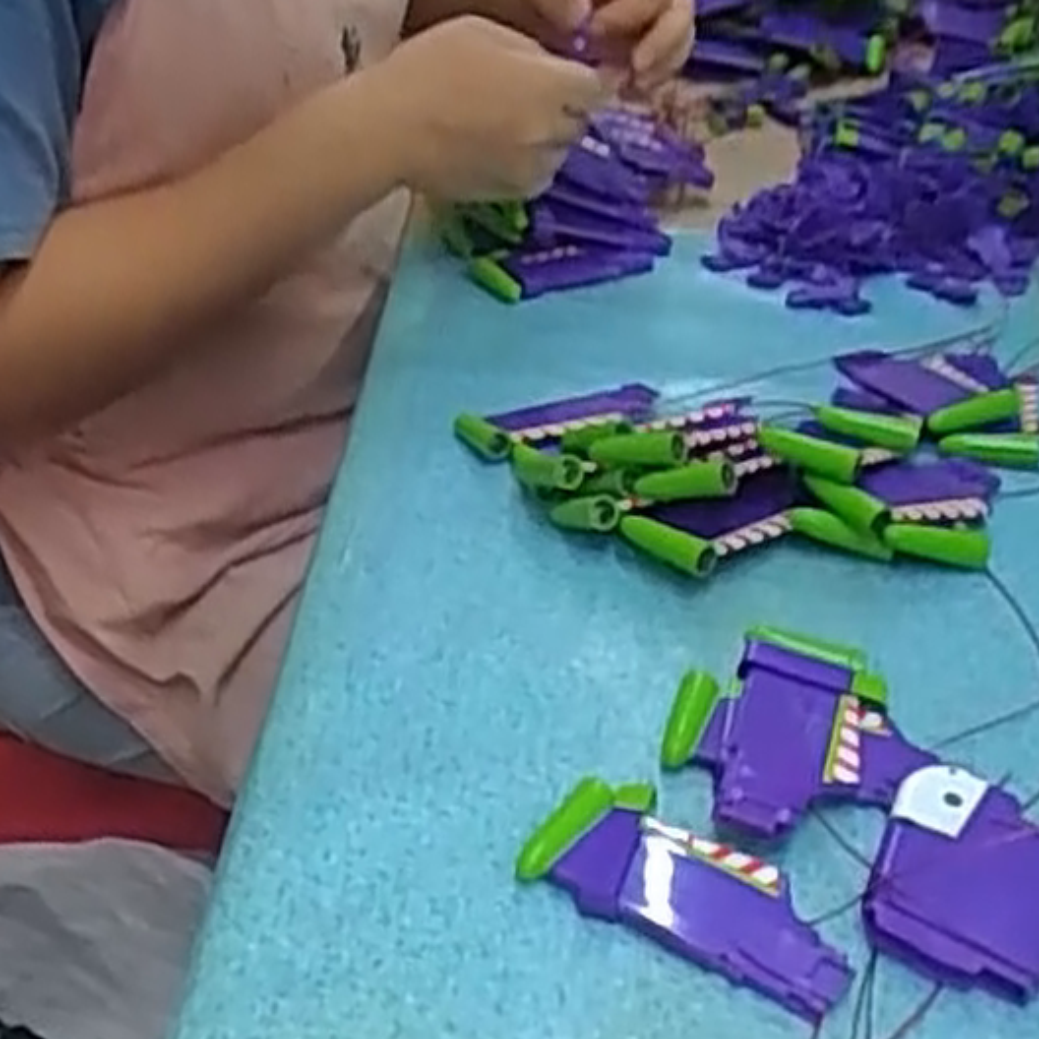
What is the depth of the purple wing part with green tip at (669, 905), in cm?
38.3
